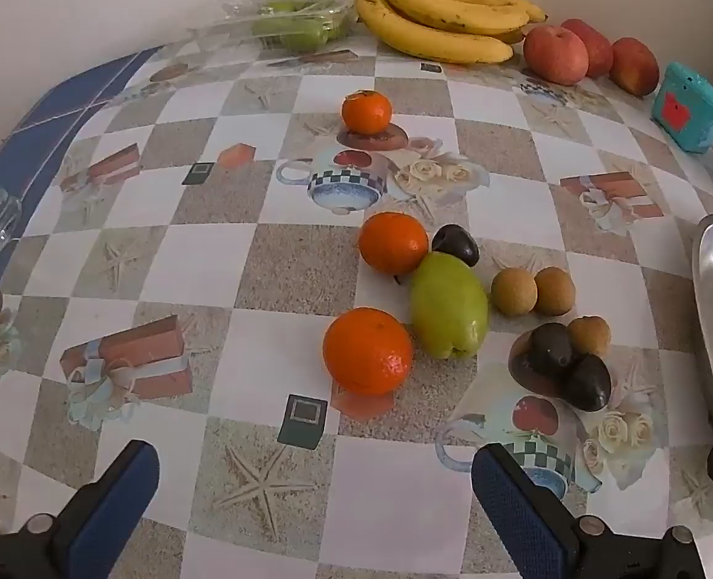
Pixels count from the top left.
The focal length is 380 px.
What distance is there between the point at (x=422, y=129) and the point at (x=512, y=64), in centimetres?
19.5cm.

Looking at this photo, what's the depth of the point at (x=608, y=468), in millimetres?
152mm.

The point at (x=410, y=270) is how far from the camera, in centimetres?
19.6cm.

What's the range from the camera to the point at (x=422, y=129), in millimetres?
279mm.

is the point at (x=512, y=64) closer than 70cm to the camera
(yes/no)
Yes.

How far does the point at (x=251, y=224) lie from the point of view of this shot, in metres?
0.236m.

